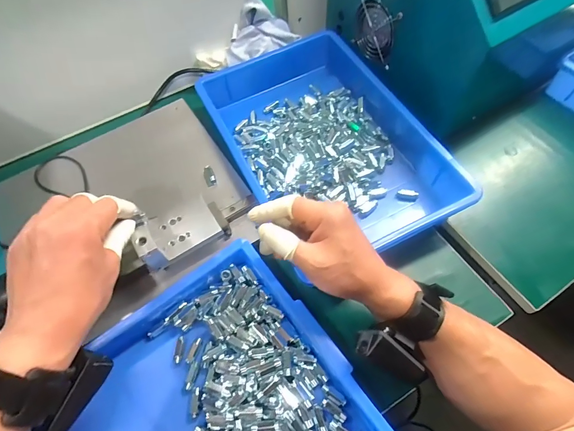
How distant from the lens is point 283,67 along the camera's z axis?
56.3 cm

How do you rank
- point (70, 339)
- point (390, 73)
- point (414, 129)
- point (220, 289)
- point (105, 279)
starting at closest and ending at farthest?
point (70, 339)
point (105, 279)
point (220, 289)
point (414, 129)
point (390, 73)

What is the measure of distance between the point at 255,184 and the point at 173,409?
26.8cm

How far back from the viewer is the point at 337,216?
0.300 meters

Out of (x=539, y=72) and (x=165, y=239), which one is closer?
(x=165, y=239)

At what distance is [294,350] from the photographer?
0.363 metres

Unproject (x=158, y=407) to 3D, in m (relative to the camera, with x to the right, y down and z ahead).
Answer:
(-0.139, 0.207, 0.362)

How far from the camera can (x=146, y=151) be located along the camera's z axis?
509 mm

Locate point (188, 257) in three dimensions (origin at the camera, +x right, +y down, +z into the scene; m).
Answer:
(-0.121, 0.052, 0.412)

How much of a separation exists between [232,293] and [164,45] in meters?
0.448

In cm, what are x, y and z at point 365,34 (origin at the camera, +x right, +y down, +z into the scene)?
(12.0, -27.6, 51.1)

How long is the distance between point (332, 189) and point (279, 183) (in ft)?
0.246

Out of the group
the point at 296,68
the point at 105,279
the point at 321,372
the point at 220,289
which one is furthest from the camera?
the point at 296,68

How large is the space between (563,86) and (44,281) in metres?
0.708

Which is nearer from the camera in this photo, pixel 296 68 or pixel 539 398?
pixel 539 398

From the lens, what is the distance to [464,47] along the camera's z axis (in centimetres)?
38.8

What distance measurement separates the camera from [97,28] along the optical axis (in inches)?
20.76

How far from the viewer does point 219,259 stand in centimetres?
39.8

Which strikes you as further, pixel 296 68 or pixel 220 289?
pixel 296 68

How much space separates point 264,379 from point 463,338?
201mm

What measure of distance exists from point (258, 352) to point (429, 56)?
0.422 m

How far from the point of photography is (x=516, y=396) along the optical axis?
0.300 metres

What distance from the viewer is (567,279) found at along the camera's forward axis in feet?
1.335
